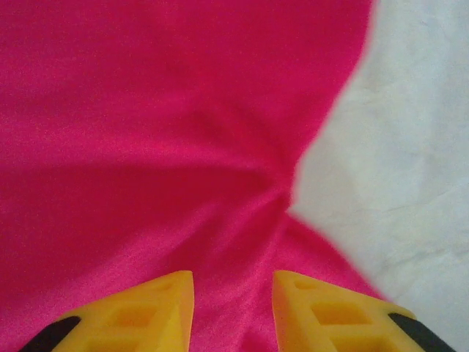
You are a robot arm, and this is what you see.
[request] Give me the side offset to the red cloth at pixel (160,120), measured from the fingertips. Answer in a sentence.
[reply] Lining my fingers up with the red cloth takes a sideways move of 1.2 inches left.
[request] For the gripper to line up with the red cloth, what vertical move in the gripper frame is needed? Answer in a sentence.
[reply] In gripper coordinates, the vertical delta from the gripper's pointing axis to the red cloth is 1.6 inches up.
[request] How far forward along the gripper's axis does the red cloth sit relative to the gripper's fingertips? Answer in a sentence.
[reply] The approach-axis offset between the TCP and the red cloth is 2.1 inches.
